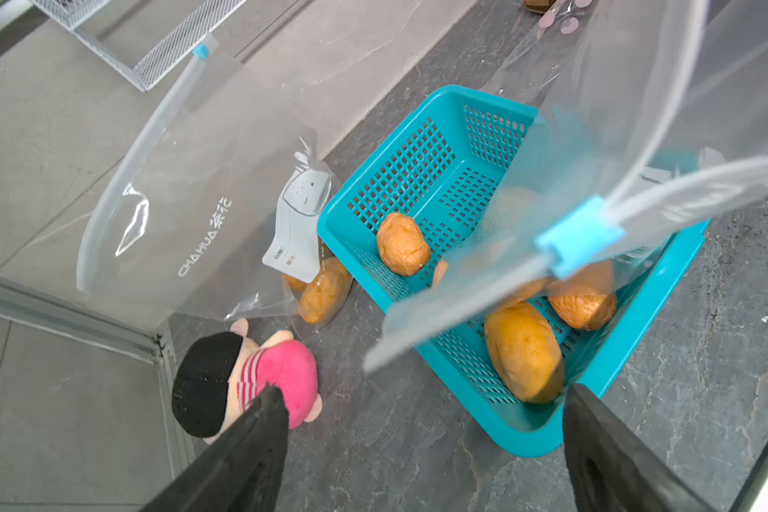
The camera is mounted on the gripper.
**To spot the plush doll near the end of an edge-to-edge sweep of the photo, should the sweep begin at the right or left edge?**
right

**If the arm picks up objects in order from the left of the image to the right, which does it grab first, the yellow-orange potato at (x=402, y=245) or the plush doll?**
the plush doll

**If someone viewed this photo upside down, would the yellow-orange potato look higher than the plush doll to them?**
no

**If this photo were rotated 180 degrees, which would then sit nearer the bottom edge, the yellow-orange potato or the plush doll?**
the yellow-orange potato

